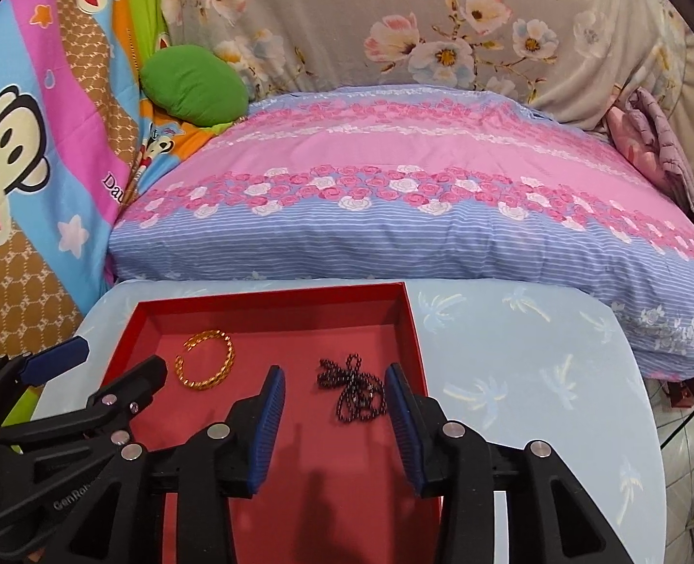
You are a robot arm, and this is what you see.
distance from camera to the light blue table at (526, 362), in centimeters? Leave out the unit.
21.0
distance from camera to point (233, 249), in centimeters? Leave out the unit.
33.9
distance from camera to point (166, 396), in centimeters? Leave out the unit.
21.0
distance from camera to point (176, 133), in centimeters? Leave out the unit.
57.4
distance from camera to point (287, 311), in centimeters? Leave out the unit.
23.7
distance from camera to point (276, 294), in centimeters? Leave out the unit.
22.6
